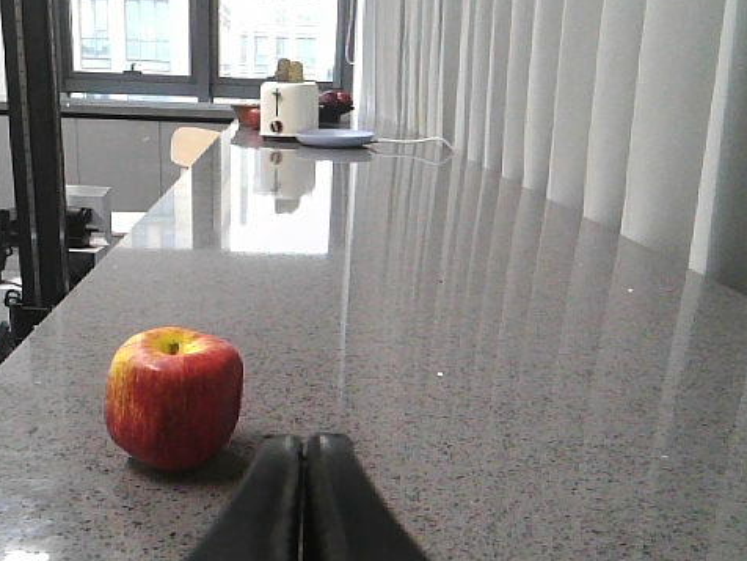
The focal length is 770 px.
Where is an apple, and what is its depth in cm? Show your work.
Pixel: (173, 385)
Endpoints: (162, 468), (182, 328)
Size in the image = sqrt((182 - 162)^2 + (468 - 328)^2) = 141 px
Physical size: about 7.5 cm
Depth = focal length * physical size / size in the image = 770 * 7.5 / 141 = 41.0 cm
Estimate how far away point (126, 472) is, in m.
0.386
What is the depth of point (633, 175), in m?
1.017
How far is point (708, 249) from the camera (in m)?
0.833
